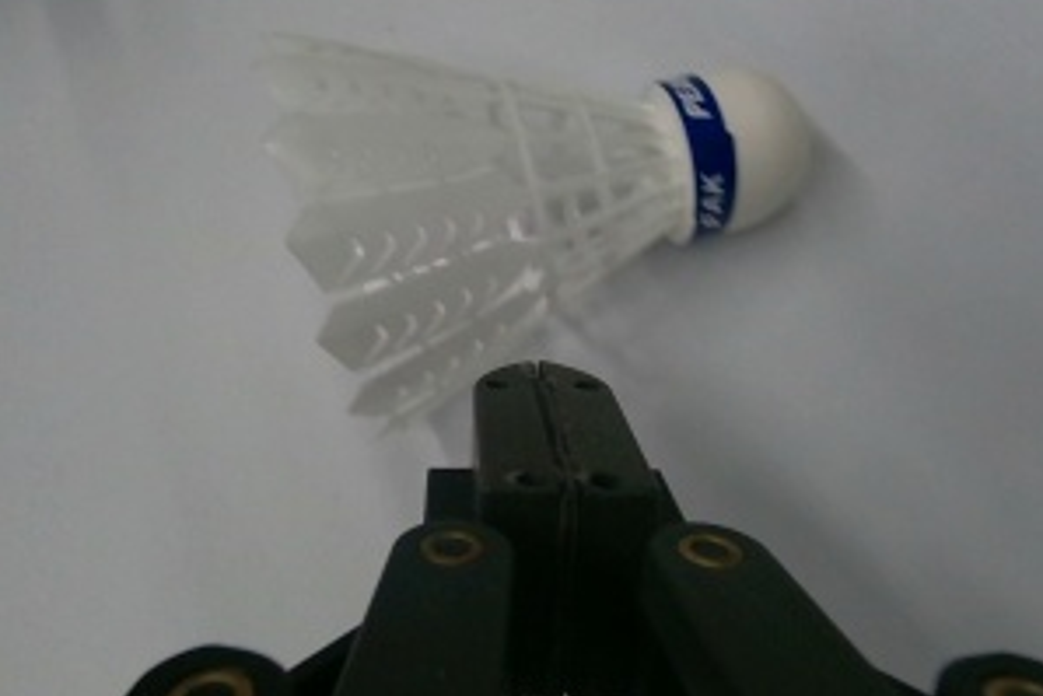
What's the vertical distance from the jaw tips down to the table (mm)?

approx. 20 millimetres

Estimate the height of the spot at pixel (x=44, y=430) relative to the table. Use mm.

approx. 0 millimetres

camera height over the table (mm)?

approx. 124 millimetres

